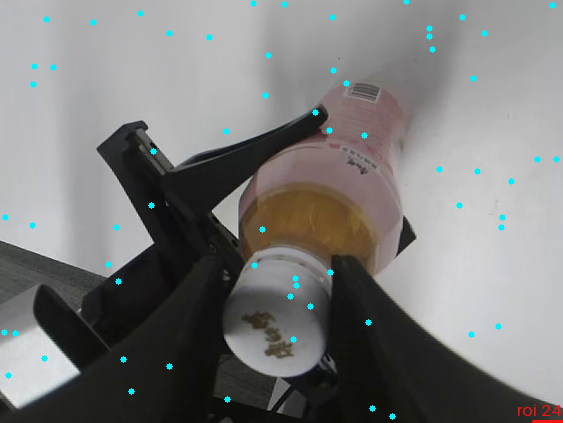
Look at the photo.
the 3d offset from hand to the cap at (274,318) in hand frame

Estimate: 0.1 cm left, 0.0 cm down and 1.3 cm back.

